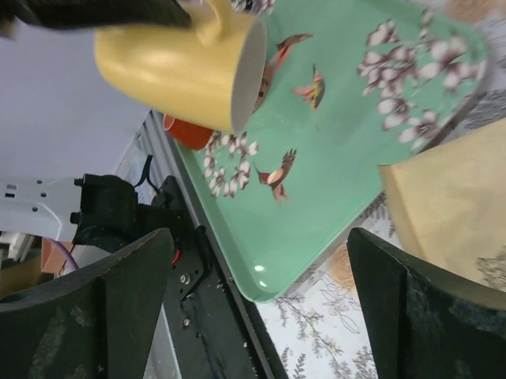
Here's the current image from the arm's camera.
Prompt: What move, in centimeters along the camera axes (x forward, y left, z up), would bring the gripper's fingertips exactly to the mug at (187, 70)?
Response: (5.7, 4.4, 9.3)

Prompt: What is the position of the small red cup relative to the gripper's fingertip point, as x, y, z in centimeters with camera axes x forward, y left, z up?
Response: (33.8, 9.8, 10.2)

